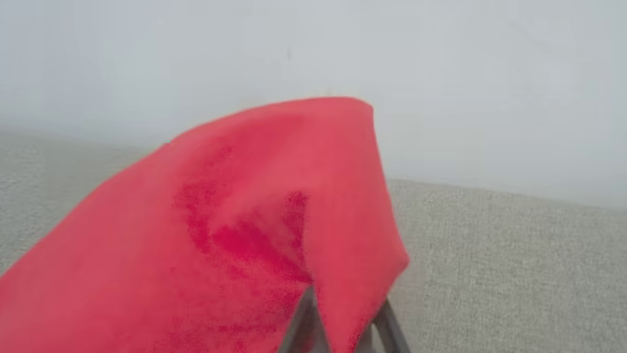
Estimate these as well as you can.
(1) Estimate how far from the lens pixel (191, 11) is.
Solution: 477 mm.
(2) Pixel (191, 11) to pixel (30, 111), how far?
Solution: Best guess: 238 mm.
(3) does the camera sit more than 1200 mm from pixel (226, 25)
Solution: no
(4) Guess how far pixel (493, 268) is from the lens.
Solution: 242 mm from the camera.
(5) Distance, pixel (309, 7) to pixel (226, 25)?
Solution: 79 mm
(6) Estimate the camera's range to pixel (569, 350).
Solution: It's roughly 188 mm from the lens.
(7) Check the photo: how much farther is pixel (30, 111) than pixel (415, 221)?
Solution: Roughly 289 mm.
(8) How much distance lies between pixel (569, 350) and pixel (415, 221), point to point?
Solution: It's about 121 mm.
